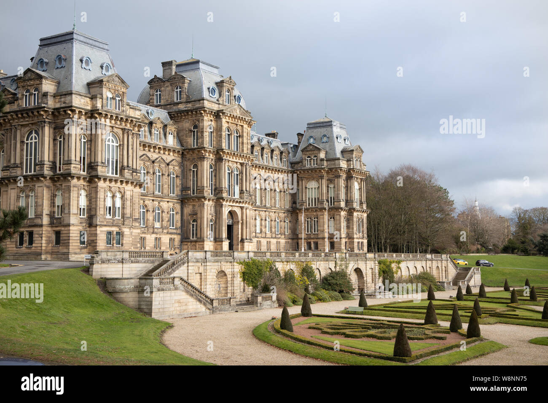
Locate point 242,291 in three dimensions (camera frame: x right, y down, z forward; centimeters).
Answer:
(-304, 864, 5438)

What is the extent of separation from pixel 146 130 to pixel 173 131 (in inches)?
164

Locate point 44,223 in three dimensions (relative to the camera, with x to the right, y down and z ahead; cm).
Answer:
(-1999, 193, 4966)

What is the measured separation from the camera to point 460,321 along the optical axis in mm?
37938

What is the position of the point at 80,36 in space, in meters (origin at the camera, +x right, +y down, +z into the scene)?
(-18.09, -15.49, 53.28)

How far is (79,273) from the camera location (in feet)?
136

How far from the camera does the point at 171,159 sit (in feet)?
220

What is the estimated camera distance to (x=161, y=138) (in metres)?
66.2

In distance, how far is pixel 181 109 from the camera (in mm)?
68062

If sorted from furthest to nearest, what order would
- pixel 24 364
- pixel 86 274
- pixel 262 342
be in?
pixel 86 274, pixel 262 342, pixel 24 364

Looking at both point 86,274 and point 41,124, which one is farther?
point 41,124

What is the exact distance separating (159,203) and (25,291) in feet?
103

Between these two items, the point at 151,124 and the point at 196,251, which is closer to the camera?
the point at 196,251

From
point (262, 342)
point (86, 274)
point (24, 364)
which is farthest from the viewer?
point (86, 274)

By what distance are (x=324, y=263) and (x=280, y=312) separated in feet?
63.2

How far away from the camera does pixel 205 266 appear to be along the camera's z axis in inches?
1976

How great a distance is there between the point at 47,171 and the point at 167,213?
18.4 meters

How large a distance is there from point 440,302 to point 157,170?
34.5 meters

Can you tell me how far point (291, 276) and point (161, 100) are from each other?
27818 mm

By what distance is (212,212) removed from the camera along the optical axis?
221ft

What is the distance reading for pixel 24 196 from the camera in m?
50.8
